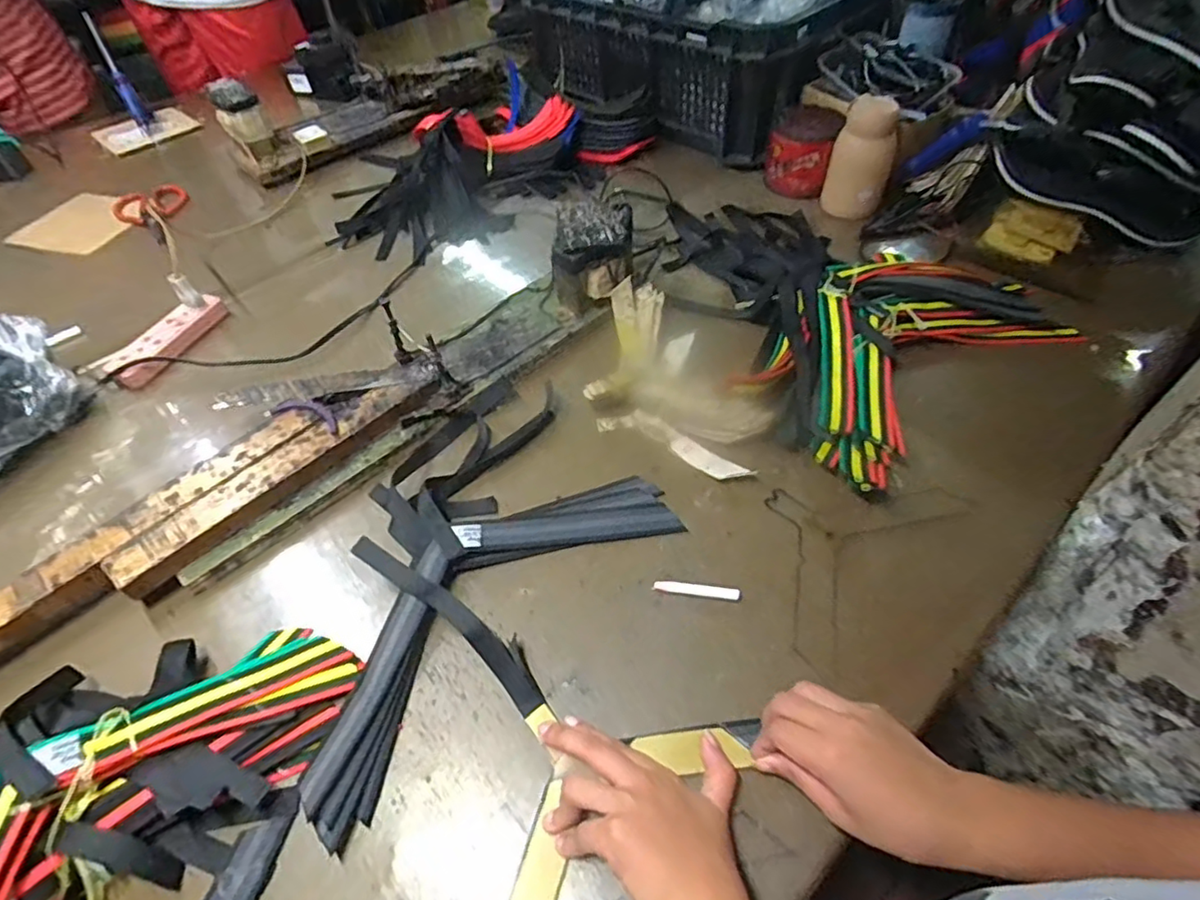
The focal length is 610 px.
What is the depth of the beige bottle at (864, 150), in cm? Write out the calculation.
Endpoints: (879, 95), (846, 220)
Real size ≈ 16.8 cm
Size in the image = √((879 - 846)² + (220 - 95)²) = 129 px
Depth = focal length · real size / size in the image = 610 · 16.8 / 129 = 79.4 cm
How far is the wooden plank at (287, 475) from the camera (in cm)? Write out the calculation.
Endpoints: (117, 590), (402, 384)
Real size ≈ 32.2 cm
Size in the image = √((402 - 117)² + (590 - 384)²) = 352 px
Depth = focal length · real size / size in the image = 610 · 32.2 / 352 = 55.8 cm
